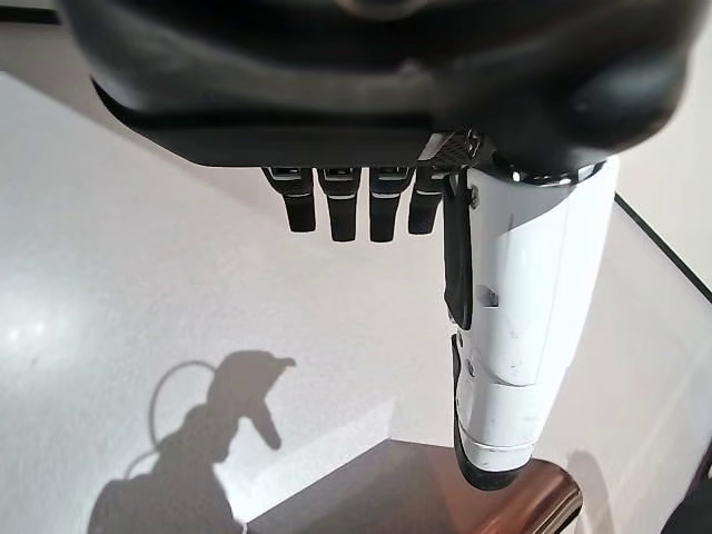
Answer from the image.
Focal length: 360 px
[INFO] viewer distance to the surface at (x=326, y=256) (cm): 75.9
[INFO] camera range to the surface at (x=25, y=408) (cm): 47.5
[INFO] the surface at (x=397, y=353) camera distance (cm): 72.5
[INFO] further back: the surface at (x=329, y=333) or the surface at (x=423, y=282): surface at (x=423, y=282)
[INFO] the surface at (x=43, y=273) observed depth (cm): 55.1
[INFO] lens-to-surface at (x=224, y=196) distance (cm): 73.0
